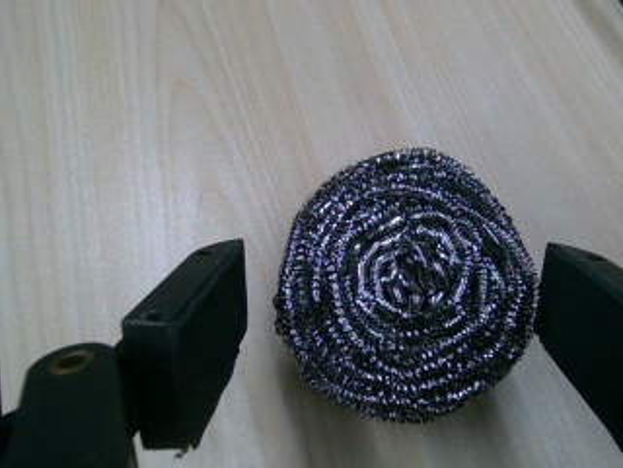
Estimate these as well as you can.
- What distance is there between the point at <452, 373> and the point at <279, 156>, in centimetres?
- 8.7 cm
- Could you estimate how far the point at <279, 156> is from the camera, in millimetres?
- 142 mm
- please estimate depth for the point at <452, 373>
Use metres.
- 0.089 m
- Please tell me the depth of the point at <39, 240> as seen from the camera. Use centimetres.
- 14.2 cm
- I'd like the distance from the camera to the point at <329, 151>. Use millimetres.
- 141 mm
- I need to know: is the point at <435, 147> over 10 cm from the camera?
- Yes
